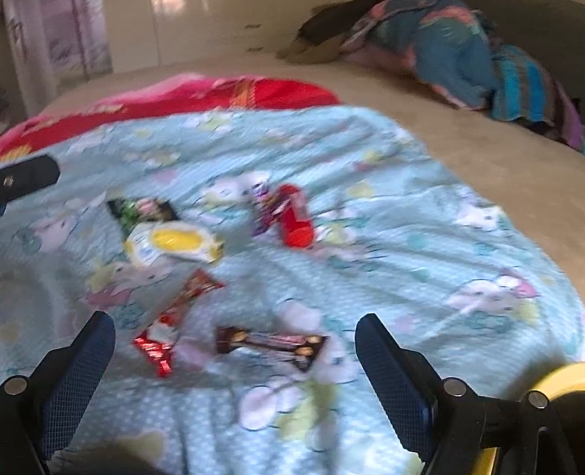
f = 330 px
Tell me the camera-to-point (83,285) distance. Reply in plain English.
266 mm from the camera.
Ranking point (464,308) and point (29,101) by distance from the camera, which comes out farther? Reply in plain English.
Point (29,101) lies farther out.
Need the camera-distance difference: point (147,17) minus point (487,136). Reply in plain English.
It's 1282 mm farther away.
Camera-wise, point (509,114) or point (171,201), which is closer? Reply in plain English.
The nearer one is point (171,201).
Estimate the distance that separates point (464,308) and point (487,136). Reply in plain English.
Roughly 655 mm in a straight line.
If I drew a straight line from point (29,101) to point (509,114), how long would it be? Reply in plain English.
Approximately 3144 mm.
